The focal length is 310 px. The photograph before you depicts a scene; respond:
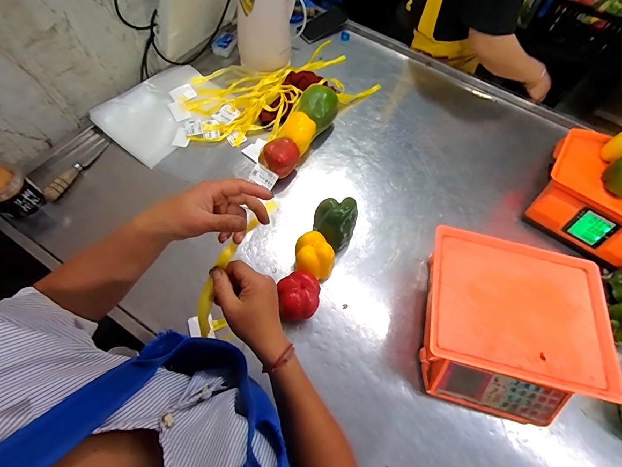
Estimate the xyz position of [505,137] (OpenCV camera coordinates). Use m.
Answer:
(0.548, -0.271, 0.885)

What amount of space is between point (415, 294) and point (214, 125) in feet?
2.07

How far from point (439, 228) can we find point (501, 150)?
44.8cm

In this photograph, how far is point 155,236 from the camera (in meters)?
0.35

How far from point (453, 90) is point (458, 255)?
621 mm

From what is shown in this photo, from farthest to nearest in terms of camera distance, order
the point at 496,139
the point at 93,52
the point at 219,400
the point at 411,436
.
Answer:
the point at 496,139 → the point at 93,52 → the point at 411,436 → the point at 219,400

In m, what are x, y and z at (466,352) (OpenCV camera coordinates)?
(0.246, 0.189, 0.498)

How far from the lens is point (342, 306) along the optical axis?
0.63m

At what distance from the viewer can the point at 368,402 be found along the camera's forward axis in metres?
0.56

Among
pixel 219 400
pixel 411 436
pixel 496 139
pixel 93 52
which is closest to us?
pixel 219 400

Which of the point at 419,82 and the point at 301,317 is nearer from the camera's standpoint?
the point at 301,317

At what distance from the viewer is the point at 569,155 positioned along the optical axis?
0.69 meters

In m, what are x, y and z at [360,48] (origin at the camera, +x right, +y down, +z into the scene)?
(0.158, -0.589, 1.000)

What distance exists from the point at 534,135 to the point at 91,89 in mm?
1160

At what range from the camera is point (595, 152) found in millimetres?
693

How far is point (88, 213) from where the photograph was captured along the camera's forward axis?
0.74 metres

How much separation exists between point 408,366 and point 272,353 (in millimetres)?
358

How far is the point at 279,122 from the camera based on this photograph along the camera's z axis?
80.7cm

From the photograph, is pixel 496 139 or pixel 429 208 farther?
pixel 496 139

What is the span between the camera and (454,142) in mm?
856

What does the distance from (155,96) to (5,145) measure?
330 millimetres

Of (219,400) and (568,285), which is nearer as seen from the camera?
(219,400)

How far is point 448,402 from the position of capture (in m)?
0.57
